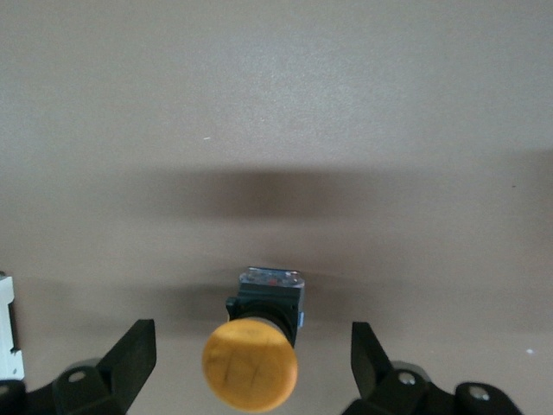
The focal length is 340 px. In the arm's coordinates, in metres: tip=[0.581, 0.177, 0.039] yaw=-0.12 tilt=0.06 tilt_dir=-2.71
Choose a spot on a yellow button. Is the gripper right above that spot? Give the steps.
Yellow button: pixel (250, 363)
Spot straight below the gripper: (256, 330)
Gap right in the image ≈ 0.001 m
Gap up in the image ≈ 0.006 m, ignoring height (the point only appears below the landing spot because of the viewpoint)
Image right, in the arm's axes = (cos(yaw), sin(yaw)) = (cos(-0.12), sin(-0.12)) = (0.993, -0.120)
Image up, in the arm's axes = (-sin(yaw), cos(yaw)) = (0.120, 0.993)
Move = gap right · image right + gap up · image up = 0.001 · (0.993, -0.120) + 0.006 · (0.120, 0.993) = (0.002, 0.006) m
New position = tip + move = (0.581, 0.177) + (0.002, 0.006) = (0.583, 0.183) m
Distance to move = √(0.002² + 0.006²) = 0.006 m
Lined up (within 0.02 m)? 0.006 < 0.02, so yes
